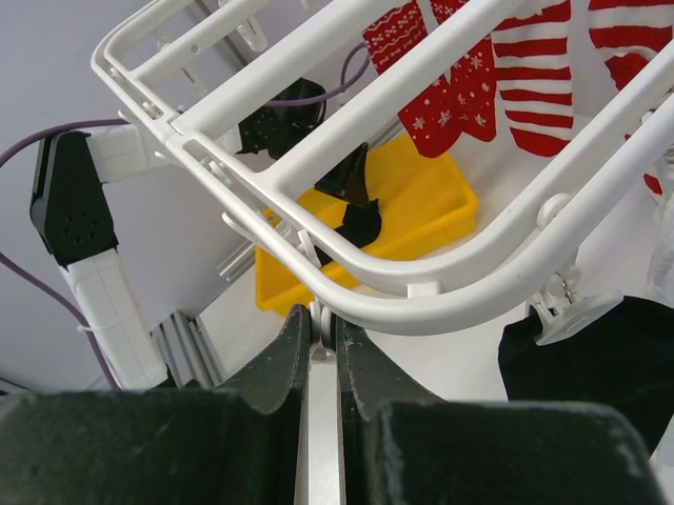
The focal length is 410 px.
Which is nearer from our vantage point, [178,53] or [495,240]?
[495,240]

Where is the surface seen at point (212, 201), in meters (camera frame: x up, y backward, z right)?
(0.107, -0.808, -0.244)

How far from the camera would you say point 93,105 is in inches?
25.20

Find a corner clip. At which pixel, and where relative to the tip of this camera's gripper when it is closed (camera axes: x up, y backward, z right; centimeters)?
[321, 311], offset (0.2, 1.4, -0.1)

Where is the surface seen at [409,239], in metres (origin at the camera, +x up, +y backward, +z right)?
(0.024, -0.598, 0.104)

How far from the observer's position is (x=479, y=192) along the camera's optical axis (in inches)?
26.00

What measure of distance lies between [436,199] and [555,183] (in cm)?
57.4

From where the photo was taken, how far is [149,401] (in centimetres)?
3.4

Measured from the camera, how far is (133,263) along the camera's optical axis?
2.567 feet

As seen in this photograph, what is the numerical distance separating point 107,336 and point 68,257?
11.1cm

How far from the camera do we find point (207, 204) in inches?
31.70

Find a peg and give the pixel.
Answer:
(569, 314)

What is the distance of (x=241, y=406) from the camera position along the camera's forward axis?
34 mm

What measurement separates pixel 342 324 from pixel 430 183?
64.1 cm

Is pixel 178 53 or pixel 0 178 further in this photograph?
pixel 0 178

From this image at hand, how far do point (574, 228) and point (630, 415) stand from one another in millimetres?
365

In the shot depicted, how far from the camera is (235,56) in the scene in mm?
675

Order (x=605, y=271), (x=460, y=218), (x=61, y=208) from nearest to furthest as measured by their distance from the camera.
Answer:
1. (x=61, y=208)
2. (x=605, y=271)
3. (x=460, y=218)

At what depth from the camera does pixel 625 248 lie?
49.1cm
